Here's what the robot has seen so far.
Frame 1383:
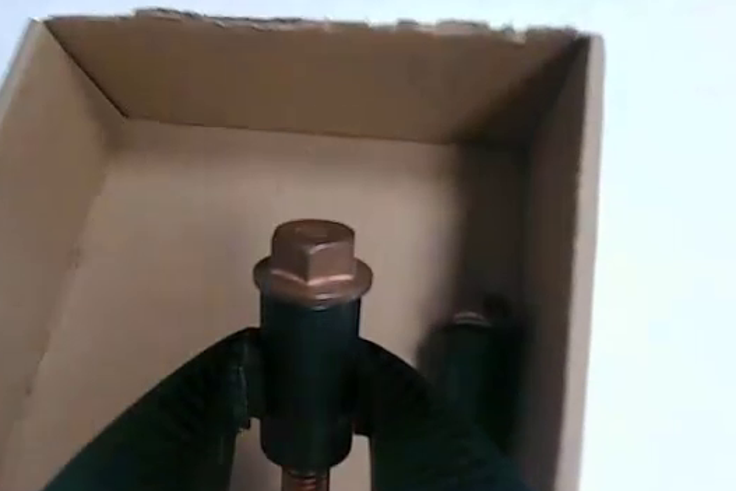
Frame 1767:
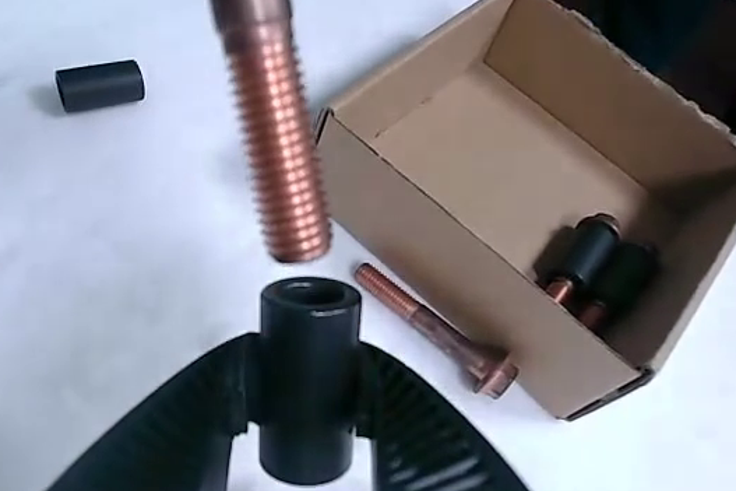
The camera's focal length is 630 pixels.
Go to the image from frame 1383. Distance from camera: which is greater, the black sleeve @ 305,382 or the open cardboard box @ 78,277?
Of the black sleeve @ 305,382 and the open cardboard box @ 78,277, the one farther from the camera is the open cardboard box.
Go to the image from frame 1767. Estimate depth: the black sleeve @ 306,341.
Seen from the camera, the black sleeve @ 306,341 lies at a depth of 115 mm.
